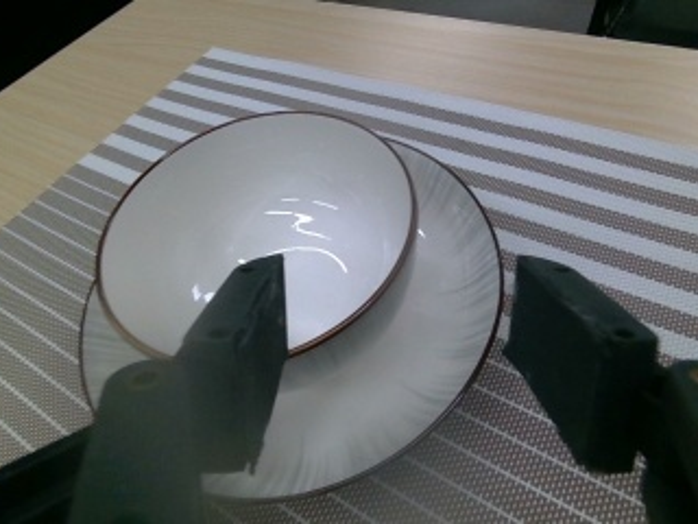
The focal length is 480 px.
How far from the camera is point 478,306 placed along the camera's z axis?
18.9cm

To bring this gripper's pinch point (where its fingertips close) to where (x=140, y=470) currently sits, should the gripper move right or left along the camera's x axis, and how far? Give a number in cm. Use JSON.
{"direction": "left", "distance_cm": 3.4}

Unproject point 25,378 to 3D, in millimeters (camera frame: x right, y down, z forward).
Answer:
(-158, 57, 233)

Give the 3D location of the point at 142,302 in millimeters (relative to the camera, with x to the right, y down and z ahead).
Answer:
(-72, 14, 166)

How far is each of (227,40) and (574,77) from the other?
0.278 metres

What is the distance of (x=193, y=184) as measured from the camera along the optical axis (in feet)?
0.652

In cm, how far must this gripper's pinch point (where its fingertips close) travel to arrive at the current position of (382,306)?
3.5

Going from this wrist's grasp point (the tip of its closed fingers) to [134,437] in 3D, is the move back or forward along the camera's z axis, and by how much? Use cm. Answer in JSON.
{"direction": "back", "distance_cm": 5.6}

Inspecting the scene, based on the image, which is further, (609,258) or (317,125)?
(609,258)

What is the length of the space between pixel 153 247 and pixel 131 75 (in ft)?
0.911

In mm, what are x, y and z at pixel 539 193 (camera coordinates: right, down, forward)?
(101, -36, 248)

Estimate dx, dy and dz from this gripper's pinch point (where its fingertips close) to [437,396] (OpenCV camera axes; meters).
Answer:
(0.021, 0.043, 0.059)

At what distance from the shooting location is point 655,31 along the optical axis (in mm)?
701

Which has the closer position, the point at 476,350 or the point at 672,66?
the point at 476,350

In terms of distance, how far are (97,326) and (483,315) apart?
16.4 cm

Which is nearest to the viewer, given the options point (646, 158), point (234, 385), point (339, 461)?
point (234, 385)

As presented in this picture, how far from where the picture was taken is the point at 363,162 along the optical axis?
187 mm

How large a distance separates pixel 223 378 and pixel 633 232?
22.1cm

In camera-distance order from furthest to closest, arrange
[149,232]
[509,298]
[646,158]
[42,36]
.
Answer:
[42,36] → [646,158] → [509,298] → [149,232]

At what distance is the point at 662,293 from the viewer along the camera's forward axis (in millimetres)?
203

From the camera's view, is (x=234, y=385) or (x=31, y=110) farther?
(x=31, y=110)

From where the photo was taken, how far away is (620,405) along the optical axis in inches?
2.77

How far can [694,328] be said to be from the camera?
0.192 m

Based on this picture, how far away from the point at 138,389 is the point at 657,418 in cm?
7.3

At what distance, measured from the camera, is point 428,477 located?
0.578 ft

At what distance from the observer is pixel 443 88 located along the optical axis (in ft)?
1.031

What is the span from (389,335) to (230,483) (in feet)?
0.291
